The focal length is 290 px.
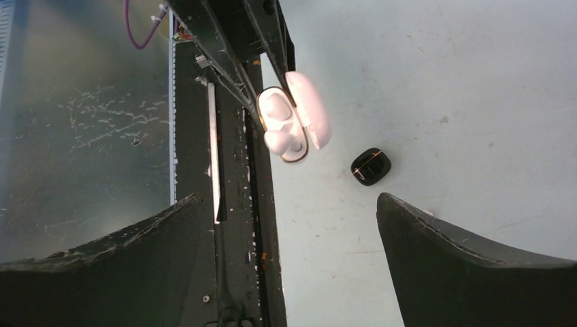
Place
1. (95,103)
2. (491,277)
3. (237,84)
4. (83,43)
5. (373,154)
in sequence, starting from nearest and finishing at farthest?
(491,277) < (237,84) < (373,154) < (95,103) < (83,43)

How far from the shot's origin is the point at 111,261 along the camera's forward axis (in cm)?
7.3

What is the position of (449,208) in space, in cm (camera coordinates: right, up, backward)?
(21.9, -6.1, -40.2)

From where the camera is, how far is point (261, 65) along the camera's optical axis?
494mm

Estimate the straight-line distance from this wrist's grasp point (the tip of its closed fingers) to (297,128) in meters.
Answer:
0.055

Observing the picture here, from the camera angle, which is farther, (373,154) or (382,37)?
(382,37)

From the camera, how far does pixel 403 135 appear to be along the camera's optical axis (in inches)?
17.10

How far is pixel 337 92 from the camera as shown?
465 mm

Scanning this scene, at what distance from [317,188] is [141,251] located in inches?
13.99

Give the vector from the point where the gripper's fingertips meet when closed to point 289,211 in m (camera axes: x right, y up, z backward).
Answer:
(-0.001, -0.052, -0.280)

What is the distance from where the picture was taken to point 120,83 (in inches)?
20.46

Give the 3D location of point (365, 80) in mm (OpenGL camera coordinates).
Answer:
(118, 132, -463)

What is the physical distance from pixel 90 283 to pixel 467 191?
1.465 feet

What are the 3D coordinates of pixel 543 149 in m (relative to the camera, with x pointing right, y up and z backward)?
(0.353, 0.020, -0.404)

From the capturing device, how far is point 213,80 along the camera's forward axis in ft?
1.621

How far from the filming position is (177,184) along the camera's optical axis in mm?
458

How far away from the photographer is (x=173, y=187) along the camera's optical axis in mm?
458

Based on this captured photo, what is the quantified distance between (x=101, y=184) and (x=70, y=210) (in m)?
0.064

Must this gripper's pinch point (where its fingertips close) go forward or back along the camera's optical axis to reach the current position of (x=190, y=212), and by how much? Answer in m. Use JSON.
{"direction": "back", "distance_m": 0.022}

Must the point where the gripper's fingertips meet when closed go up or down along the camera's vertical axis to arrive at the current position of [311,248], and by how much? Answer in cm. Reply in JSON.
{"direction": "down", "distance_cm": 10.2}

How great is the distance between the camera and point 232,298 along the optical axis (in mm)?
407

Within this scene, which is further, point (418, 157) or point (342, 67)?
point (342, 67)

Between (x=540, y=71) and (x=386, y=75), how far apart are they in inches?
8.74

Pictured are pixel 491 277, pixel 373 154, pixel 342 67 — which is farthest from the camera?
pixel 342 67

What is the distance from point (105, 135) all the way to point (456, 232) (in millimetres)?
554

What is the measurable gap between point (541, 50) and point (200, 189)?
0.558 m

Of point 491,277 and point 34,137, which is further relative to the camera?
point 34,137
